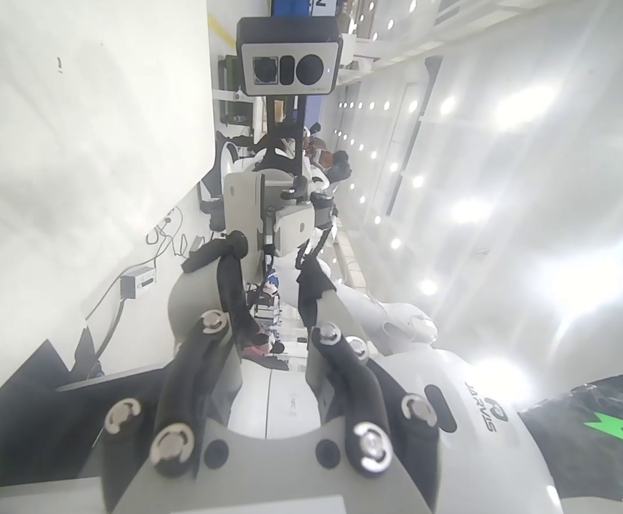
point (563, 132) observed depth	3815 mm
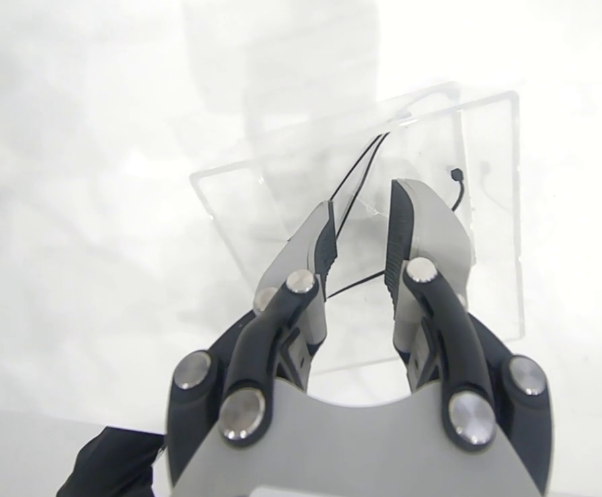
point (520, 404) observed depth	61 mm
